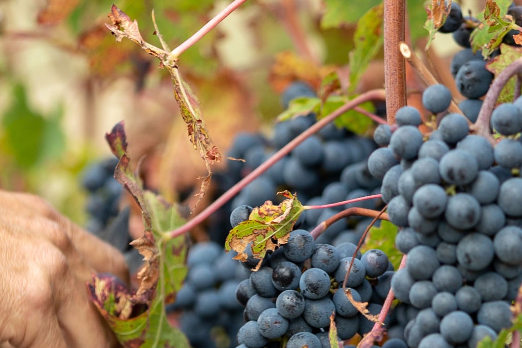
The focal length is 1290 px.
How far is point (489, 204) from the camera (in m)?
0.488
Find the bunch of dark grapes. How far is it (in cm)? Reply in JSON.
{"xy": [470, 222], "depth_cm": 48.2}
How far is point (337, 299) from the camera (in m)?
0.546
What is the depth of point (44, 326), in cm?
64.0
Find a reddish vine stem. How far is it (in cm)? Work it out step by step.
Pixel: (274, 159)
Opposite edges: (168, 237), (381, 89)
Apparent span = √((381 − 168)² + (237 − 89)²) = 259 px
True span ≈ 12.0 cm
Distance = focal length × true span / apparent span = 1290 × 12.0 / 259 = 59.8 cm
